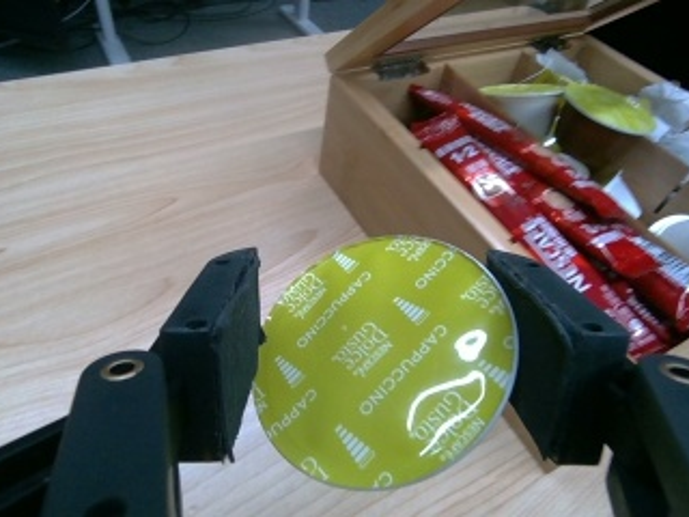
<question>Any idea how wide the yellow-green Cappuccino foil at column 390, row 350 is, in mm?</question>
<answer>About 44 mm</answer>
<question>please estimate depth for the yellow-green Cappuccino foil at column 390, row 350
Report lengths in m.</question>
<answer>About 0.08 m</answer>
